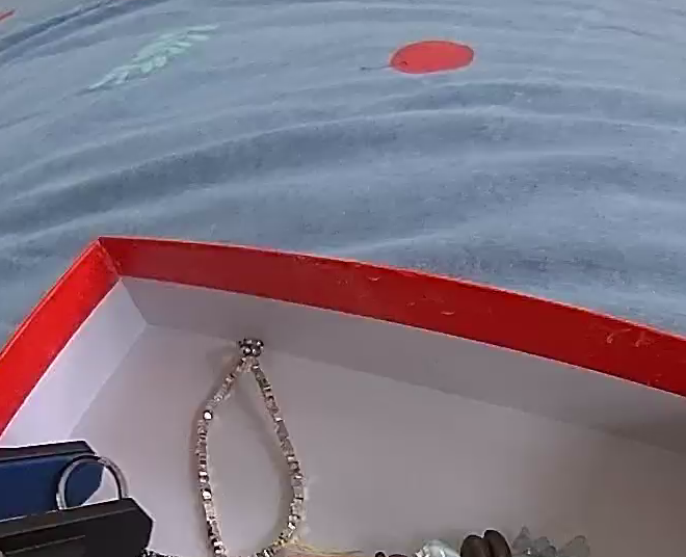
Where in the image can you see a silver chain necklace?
[214,434]

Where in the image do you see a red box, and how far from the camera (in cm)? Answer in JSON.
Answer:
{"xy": [474, 304], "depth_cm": 13.7}

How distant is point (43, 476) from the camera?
144 millimetres

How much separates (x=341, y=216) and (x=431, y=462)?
0.11 meters

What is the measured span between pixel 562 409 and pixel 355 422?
51mm

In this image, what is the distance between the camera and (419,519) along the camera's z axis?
0.439ft

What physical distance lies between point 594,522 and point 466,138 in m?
0.17

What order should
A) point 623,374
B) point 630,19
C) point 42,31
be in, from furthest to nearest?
point 42,31, point 630,19, point 623,374

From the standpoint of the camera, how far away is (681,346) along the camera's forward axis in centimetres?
11.4

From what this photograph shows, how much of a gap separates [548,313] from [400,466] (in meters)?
0.05

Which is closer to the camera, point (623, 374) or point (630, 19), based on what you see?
point (623, 374)

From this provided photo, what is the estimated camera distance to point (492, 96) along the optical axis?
0.28 metres

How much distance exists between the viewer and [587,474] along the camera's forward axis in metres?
0.13

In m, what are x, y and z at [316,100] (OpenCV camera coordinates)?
(-0.015, -0.088, 0.307)

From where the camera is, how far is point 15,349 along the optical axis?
16.5 cm

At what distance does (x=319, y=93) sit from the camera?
0.31 meters

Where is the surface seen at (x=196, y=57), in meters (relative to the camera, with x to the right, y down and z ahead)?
(-0.096, -0.148, 0.396)

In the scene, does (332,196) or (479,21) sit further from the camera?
(479,21)

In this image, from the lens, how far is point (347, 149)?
262 mm
